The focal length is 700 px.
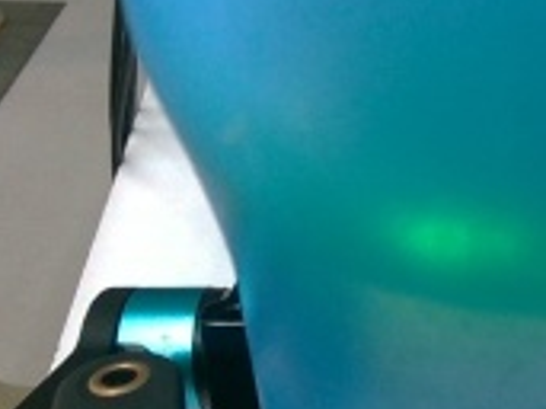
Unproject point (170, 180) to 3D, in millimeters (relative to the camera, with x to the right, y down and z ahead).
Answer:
(-48, -12, 349)

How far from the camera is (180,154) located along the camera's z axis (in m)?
0.360

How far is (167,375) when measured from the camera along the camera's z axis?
0.241 ft

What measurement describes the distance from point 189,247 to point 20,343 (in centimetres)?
93.5

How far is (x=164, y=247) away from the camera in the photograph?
1.044 ft

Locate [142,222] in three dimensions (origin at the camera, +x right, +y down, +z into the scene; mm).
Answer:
(-58, 8, 331)

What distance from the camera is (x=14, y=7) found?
1.874 meters

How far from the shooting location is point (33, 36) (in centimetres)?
177.2

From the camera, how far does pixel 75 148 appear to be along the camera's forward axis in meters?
1.470

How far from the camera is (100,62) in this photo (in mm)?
1671

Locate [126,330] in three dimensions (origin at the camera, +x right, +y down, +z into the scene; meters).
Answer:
(-0.018, 0.016, 0.089)

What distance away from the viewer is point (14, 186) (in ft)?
4.620

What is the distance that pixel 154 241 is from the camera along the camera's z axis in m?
0.322
